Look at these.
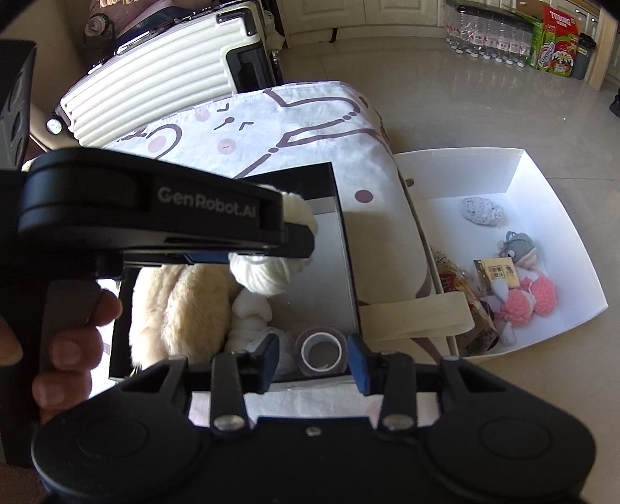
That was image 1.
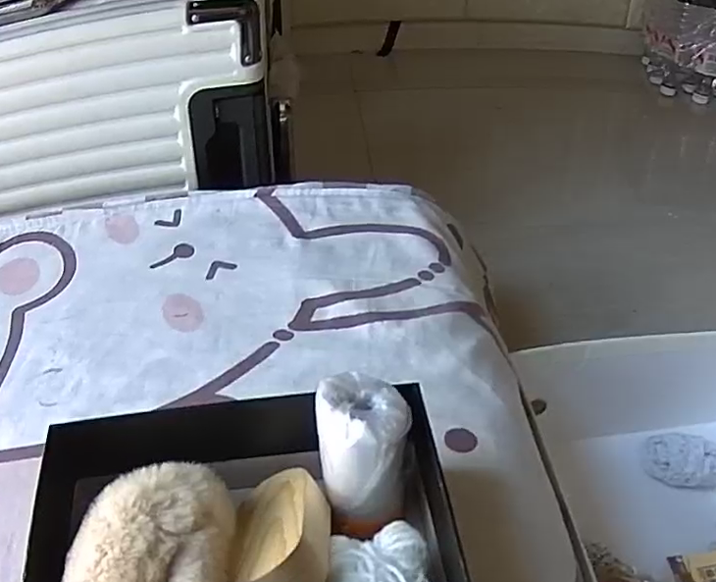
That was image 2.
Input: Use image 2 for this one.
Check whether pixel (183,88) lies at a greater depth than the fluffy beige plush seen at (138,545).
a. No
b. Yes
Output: b
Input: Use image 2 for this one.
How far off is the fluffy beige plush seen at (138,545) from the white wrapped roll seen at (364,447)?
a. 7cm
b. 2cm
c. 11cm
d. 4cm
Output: c
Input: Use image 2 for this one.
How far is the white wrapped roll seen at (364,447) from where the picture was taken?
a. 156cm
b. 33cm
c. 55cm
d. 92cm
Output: b
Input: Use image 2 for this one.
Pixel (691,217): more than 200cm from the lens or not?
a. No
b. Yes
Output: a
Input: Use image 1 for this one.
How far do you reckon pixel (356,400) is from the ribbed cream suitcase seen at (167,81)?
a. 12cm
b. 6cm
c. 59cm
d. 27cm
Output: c
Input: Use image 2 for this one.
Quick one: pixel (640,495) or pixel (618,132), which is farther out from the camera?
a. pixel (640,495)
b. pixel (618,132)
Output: b
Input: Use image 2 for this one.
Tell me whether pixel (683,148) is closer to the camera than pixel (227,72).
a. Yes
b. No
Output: b
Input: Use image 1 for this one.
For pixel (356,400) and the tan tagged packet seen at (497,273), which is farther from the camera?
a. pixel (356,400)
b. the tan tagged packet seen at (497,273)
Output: b
